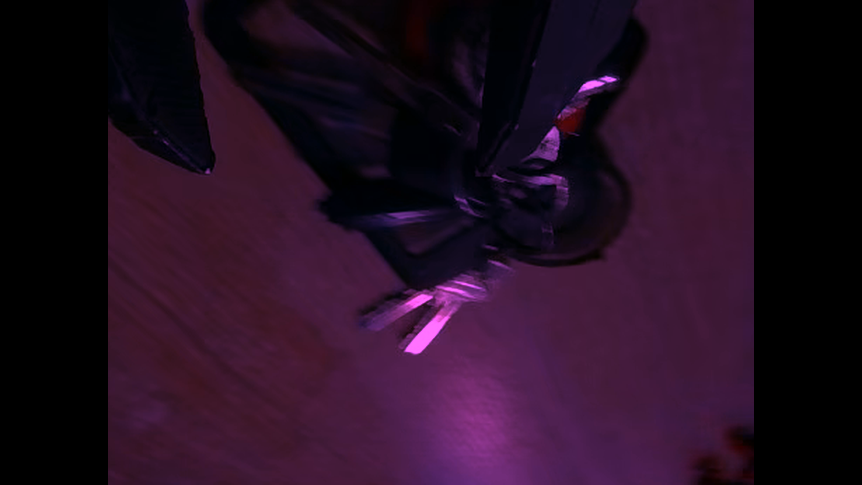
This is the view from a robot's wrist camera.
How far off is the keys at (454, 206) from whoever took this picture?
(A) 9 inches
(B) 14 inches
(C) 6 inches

C

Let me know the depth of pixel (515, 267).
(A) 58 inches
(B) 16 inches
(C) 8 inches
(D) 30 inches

C

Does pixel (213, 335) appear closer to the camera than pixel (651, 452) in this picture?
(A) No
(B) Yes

B

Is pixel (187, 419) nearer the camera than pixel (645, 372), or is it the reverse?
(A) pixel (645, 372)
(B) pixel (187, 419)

B

